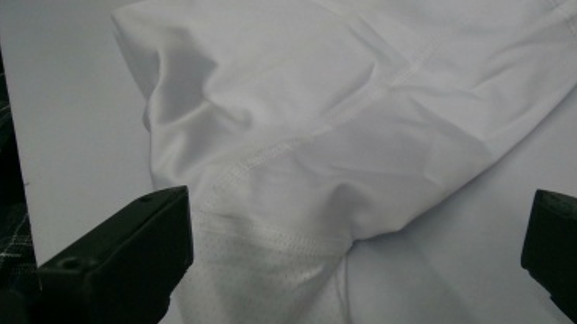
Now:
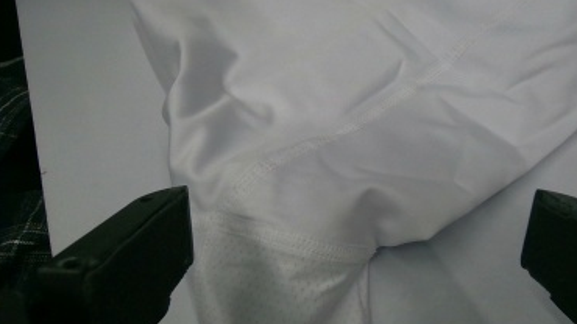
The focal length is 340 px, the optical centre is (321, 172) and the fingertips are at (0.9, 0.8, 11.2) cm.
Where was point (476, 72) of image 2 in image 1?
[443, 72]
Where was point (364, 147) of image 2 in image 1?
[338, 146]
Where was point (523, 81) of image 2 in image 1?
[487, 80]
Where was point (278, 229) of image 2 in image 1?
[256, 225]
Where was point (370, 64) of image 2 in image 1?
[344, 68]
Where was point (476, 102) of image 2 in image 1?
[444, 100]
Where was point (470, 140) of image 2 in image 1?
[438, 137]
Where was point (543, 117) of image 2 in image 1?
[507, 112]
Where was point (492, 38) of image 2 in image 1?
[457, 40]
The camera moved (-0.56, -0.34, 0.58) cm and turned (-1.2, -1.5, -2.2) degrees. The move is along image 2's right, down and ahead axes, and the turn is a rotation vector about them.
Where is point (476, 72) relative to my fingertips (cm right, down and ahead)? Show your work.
Same point in image 1: (443, 72)
Lens distortion: small
With the camera's turn undone = (443, 72) rotated by (1.2, 1.5, 2.2) degrees = (458, 68)
Parallax in x = 458 − 476 = -18 px
Pixels from centre = 458 − 321 = 137 px
Depth = (focal length × move right − pixels from centre × move ahead) ÷ parallax = (340 × (-0.56) − 137 × 0.58) ÷ (-18) = (-190.4 − 79.46) ÷ (-18) = -269.86 ÷ (-18) = 15.0 cm
Right of the camera = (x − centre x) × depth ÷ focal length = (476 − 321) × 15.0 ÷ 340 = 6.8 cm
Down from the camera = (y − centre y) × depth ÷ focal length = (72 − 172) × 15.0 ÷ 340 = -4.4 cm
Offset = (right, down, depth) − fingertips = (6.8, -4.4, 15.0) − (0.9, 0.8, 11.2) = (5.9, -5.2, 3.8) cm
Between the fingers? no
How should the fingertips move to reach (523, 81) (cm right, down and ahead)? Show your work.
Same point in image 1: (487, 80)
Lens distortion: small
With the camera's turn undone = (487, 80) rotated by (1.2, 1.5, 2.2) degrees = (503, 78)
Parallax in x = 503 − 523 = -20 px
Pixels from centre = 503 − 321 = 182 px
Depth = (focal length × move right − pixels from centre × move ahead) ÷ parallax = (340 × (-0.56) − 182 × 0.58) ÷ (-20) = (-190.4 − 105.56) ÷ (-20) = -295.96 ÷ (-20) = 14.8 cm
Right of the camera = (x − centre x) × depth ÷ focal length = (523 − 321) × 14.8 ÷ 340 = 8.8 cm
Down from the camera = (y − centre y) × depth ÷ focal length = (81 − 172) × 14.8 ÷ 340 = -4.0 cm
Offset = (right, down, depth) − fingertips = (8.8, -4.0, 14.8) − (0.9, 0.8, 11.2) = (7.9, -4.8, 3.6) cm
Between the fingers? no
